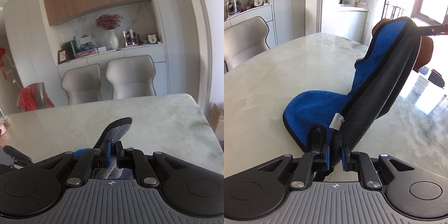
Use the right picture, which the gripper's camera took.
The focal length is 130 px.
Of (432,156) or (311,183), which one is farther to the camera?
(432,156)

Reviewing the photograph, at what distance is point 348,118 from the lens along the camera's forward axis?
135mm

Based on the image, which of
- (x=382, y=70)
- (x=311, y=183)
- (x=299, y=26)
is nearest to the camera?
(x=311, y=183)

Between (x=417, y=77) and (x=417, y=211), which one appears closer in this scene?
(x=417, y=211)

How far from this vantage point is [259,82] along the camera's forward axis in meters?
0.339

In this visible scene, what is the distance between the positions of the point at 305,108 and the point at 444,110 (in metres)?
0.449

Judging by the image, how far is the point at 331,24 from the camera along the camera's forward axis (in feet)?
3.767

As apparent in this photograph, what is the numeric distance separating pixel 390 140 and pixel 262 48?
3.394 feet

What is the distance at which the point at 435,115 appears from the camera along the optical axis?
0.321m

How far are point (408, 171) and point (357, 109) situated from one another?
0.269 feet

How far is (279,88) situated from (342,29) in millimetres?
1588

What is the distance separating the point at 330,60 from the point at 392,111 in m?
0.272

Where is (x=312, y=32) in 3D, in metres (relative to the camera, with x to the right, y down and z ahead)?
(-0.257, -0.851, 1.201)

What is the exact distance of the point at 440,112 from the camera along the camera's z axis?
13.10 inches

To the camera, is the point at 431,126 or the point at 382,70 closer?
the point at 382,70

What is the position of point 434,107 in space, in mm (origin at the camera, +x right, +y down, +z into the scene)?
(323, -19, 343)

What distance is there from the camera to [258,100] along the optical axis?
0.294 metres

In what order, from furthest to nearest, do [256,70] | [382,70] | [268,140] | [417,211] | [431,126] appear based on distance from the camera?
1. [256,70]
2. [431,126]
3. [268,140]
4. [382,70]
5. [417,211]

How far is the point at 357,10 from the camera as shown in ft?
4.671

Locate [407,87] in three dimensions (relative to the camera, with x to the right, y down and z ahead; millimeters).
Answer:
(237, -85, 386)

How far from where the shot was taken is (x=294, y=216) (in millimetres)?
36

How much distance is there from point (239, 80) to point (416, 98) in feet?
1.904

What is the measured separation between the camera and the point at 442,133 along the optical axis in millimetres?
281
